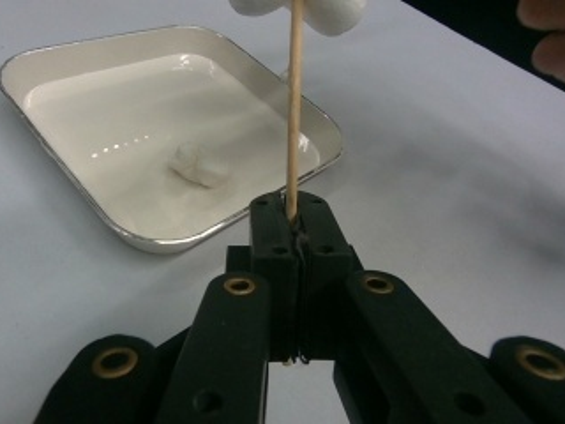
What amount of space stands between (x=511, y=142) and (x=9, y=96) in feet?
1.162

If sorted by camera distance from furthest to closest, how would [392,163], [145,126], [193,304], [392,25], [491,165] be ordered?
[392,25]
[491,165]
[392,163]
[145,126]
[193,304]

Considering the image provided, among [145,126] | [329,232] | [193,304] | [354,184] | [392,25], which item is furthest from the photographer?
[392,25]

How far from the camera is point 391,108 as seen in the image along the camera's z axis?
0.308 meters

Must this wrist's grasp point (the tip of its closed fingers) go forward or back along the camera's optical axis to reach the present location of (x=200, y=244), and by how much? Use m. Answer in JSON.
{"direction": "forward", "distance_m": 0.061}

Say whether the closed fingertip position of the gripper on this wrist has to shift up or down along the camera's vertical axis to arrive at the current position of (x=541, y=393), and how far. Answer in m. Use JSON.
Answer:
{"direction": "down", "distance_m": 0.017}

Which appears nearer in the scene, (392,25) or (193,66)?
(193,66)

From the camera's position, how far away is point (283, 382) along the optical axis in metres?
0.149

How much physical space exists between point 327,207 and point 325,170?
140 millimetres

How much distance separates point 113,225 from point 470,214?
21.3cm

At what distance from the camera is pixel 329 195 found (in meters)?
0.224

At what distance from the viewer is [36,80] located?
203 millimetres

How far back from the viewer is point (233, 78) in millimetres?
267

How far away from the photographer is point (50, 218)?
161 mm

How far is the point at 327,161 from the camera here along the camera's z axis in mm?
224

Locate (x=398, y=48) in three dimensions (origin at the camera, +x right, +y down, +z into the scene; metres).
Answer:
(0.113, -0.161, 0.387)

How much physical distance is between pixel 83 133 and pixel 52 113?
2.2 centimetres

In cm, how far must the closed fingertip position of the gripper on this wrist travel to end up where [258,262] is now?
3.7

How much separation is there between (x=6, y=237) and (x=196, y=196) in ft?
0.279

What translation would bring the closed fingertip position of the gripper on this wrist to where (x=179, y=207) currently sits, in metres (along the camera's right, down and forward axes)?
(-0.050, -0.010, 0.071)

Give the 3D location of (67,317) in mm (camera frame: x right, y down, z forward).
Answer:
(-81, 40, 138)

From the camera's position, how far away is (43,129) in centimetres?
18.8

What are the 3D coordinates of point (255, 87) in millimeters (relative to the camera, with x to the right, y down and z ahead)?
(-19, -85, 260)

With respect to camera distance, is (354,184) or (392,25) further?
(392,25)

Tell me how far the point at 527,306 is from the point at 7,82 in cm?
29.8

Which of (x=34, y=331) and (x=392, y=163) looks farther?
(x=392, y=163)

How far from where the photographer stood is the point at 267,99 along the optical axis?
0.257 meters
